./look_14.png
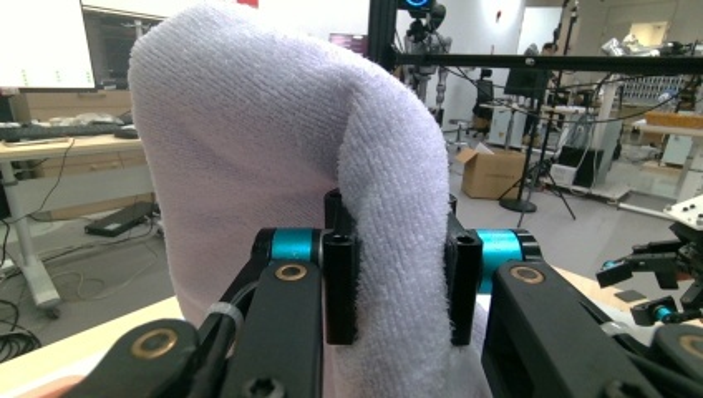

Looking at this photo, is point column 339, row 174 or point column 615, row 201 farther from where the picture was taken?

Point column 615, row 201 is the farther one.

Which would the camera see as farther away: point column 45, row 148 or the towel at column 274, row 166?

That would be point column 45, row 148.

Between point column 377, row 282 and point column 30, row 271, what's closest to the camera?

Point column 377, row 282 is nearer the lens.

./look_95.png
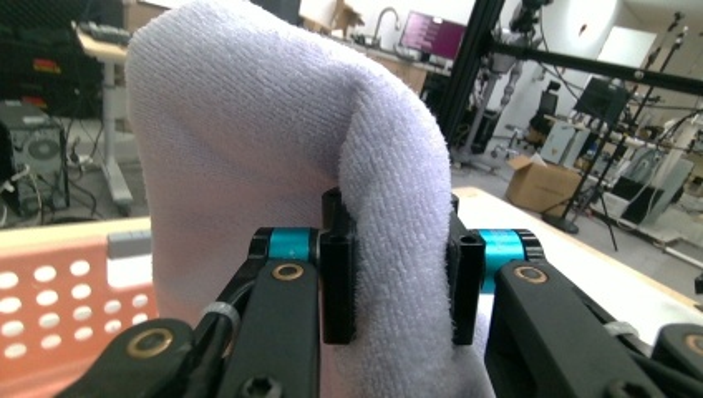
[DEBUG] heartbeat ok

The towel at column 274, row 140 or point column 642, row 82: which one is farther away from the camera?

Point column 642, row 82, by depth.

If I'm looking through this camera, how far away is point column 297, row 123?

Roughly 8.8 cm from the viewpoint.

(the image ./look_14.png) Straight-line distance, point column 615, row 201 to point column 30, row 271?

Roughly 381.4 cm in a straight line.

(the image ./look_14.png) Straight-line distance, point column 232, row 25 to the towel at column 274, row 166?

3.7 cm or so.

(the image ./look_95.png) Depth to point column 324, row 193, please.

About 9.1 cm.

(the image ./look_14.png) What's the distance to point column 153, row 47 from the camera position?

Close to 9.0 cm.

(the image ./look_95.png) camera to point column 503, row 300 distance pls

7.0 cm, roughly.

